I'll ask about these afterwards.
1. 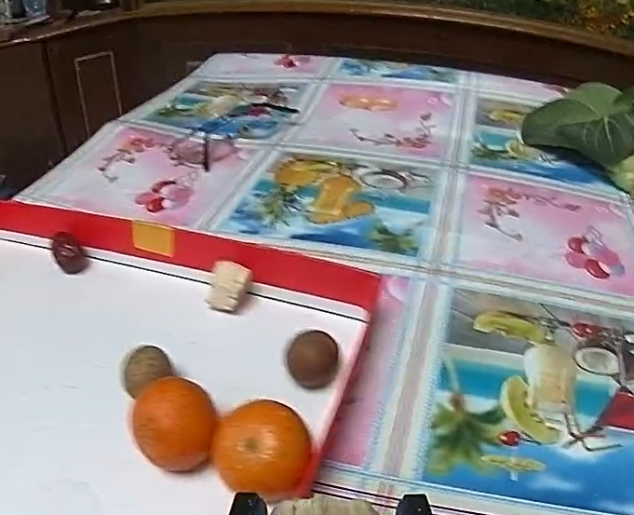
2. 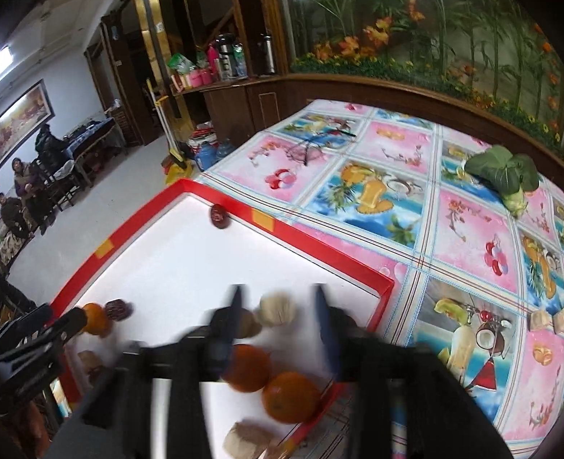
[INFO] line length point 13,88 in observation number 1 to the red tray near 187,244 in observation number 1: 137.8cm
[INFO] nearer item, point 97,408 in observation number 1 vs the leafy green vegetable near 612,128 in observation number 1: Point 97,408 in observation number 1
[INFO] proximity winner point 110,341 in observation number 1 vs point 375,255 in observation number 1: Point 110,341 in observation number 1
